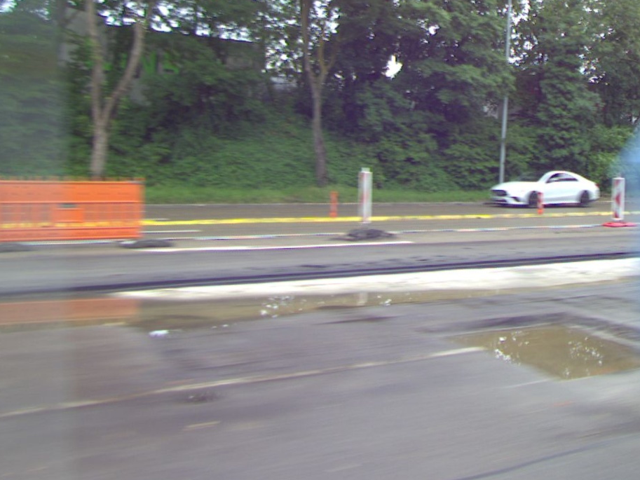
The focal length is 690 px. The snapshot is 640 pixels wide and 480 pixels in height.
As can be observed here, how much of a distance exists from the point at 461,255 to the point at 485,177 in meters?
19.9

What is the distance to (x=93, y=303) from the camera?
11820 millimetres

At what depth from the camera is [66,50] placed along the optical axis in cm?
3108

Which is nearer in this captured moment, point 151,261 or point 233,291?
point 233,291

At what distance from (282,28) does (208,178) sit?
575 inches

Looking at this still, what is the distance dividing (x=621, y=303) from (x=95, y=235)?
8.15 metres

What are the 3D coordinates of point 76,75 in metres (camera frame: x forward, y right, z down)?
(31.33, -10.63, -7.00)

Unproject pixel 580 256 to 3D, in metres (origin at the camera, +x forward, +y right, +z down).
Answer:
(11.47, 4.45, 0.28)

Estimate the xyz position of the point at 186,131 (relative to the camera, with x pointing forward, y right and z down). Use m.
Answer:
(25.45, -4.75, -3.81)

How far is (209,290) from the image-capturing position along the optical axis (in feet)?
27.9

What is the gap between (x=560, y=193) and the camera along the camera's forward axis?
25.8 m

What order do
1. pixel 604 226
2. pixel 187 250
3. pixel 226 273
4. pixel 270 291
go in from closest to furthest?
1. pixel 270 291
2. pixel 226 273
3. pixel 187 250
4. pixel 604 226

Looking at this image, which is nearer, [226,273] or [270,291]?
[270,291]

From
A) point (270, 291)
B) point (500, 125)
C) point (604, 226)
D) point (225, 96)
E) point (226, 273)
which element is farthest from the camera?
point (500, 125)

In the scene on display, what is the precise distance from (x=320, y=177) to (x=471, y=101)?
1038cm

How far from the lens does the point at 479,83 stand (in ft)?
89.8

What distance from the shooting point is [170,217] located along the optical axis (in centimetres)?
1640

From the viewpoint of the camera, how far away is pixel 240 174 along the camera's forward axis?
989 inches

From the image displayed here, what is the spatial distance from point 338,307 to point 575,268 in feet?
63.6

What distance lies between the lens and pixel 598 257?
452 inches

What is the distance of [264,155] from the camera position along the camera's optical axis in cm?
2591

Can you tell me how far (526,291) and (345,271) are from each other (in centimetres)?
252

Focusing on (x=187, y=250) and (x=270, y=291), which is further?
(x=187, y=250)
